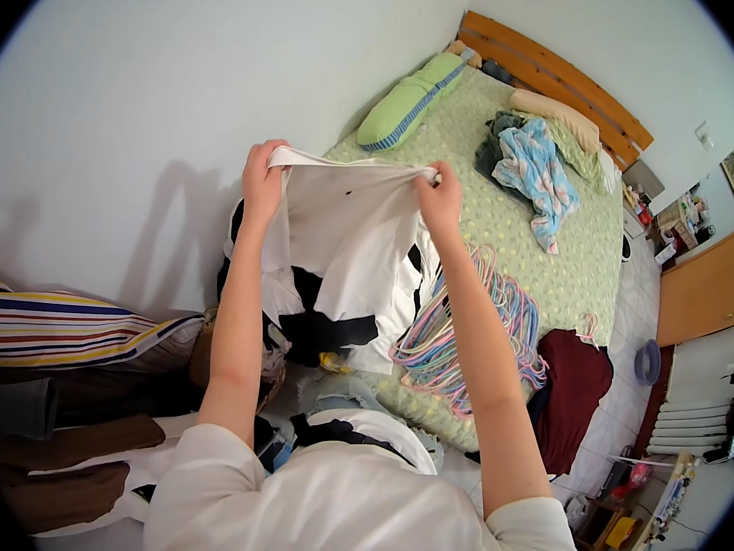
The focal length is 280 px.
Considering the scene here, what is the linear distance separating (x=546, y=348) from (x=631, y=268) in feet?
6.381

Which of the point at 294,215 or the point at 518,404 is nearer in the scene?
the point at 518,404

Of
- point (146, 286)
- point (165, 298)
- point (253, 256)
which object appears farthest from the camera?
point (165, 298)

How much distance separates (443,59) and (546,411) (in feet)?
6.059

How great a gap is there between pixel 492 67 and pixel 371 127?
1227 mm

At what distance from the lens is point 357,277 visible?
51.6 centimetres

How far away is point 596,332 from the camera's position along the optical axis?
89.7 cm

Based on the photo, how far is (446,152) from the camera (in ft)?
3.609

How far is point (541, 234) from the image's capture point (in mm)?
982

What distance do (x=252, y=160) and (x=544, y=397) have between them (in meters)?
1.041

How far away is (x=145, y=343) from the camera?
45.3 centimetres

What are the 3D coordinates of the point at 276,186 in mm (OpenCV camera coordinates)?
(-119, -117, 349)

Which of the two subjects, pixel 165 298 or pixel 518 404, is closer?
pixel 518 404

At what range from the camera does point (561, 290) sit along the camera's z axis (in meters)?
0.938

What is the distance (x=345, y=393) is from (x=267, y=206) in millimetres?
425

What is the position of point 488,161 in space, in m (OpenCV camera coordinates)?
(0.518, -0.487, 1.063)

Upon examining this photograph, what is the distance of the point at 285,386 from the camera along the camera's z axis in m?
1.274

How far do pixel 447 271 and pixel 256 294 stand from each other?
0.819 ft

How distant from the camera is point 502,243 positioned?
977mm

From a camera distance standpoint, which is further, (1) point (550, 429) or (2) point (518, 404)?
(1) point (550, 429)

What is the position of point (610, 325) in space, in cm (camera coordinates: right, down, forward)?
(111.7, 22.9, 92.7)

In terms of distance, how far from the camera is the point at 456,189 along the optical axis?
33.9cm

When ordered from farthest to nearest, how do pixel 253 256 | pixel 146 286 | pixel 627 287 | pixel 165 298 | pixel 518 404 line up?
pixel 627 287
pixel 165 298
pixel 146 286
pixel 253 256
pixel 518 404
